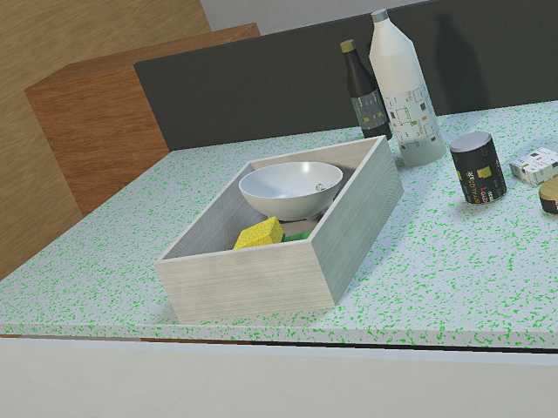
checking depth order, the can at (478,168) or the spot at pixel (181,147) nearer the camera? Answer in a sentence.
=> Measured from the camera, the closer of the can at (478,168) and the spot at pixel (181,147) is the can at (478,168).
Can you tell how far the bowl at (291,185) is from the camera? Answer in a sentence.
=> In this image, the depth of the bowl at (291,185) is roughly 191 cm.
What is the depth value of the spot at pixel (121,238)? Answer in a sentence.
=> The z-distance from the camera to the spot at pixel (121,238) is 222 cm.
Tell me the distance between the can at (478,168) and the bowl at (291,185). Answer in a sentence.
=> The straight-line distance between the can at (478,168) and the bowl at (291,185) is 38 cm.
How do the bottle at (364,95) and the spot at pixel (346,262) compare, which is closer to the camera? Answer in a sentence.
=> The nearer to the camera, of the bottle at (364,95) and the spot at pixel (346,262), is the spot at pixel (346,262).
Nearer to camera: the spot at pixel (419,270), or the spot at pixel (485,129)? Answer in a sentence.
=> For the spot at pixel (419,270) versus the spot at pixel (485,129), closer to the camera is the spot at pixel (419,270).
